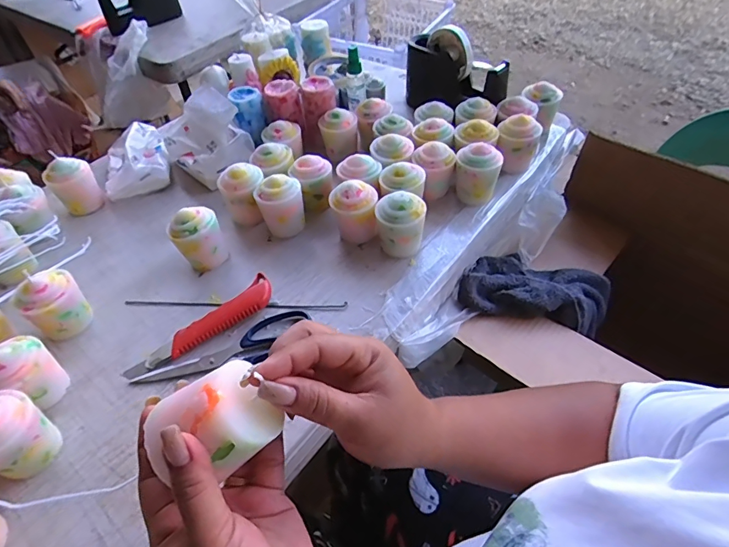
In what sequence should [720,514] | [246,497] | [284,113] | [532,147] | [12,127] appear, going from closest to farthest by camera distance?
[720,514]
[246,497]
[532,147]
[284,113]
[12,127]

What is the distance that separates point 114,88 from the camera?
1.025m

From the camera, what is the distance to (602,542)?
21.6cm

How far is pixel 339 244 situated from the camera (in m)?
0.555

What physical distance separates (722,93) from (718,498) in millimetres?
2758

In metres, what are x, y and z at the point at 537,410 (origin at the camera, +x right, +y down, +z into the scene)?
(0.130, 0.102, 0.327)

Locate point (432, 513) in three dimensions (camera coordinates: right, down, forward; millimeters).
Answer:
(72, 253, 462)

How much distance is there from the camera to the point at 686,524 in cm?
19.7

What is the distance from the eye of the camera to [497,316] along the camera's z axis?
56.7 cm

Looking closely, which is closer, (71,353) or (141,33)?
(71,353)

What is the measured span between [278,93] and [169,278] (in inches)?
12.31

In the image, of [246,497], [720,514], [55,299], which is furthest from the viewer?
[55,299]

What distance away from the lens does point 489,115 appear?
0.636 metres

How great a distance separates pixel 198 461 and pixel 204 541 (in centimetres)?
3.5

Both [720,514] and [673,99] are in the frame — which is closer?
[720,514]

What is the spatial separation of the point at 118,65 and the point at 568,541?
119.6 centimetres

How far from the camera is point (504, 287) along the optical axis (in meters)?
0.570

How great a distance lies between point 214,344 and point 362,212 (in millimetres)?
217

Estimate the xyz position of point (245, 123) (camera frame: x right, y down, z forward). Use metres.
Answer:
(-0.179, -0.225, 0.656)

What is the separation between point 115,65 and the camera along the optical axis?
100.6cm

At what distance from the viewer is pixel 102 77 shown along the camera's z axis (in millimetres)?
1105

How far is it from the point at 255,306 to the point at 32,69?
4.859 ft

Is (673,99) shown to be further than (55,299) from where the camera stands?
Yes
